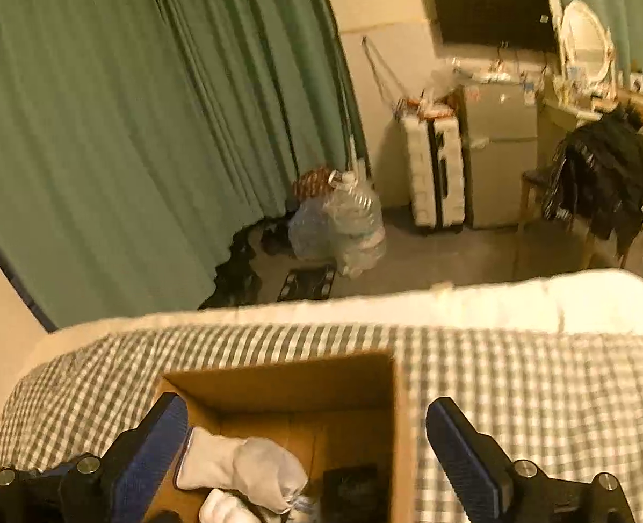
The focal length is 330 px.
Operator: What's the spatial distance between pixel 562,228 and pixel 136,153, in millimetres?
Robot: approx 1954 millimetres
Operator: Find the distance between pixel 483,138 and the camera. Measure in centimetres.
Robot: I'd estimate 121.7 centimetres.
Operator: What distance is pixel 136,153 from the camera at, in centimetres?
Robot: I'd estimate 113.1 centimetres.
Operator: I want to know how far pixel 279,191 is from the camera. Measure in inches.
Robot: Its depth is about 72.8 inches.
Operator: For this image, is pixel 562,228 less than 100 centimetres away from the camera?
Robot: no
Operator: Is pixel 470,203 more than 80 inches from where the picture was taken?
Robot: no
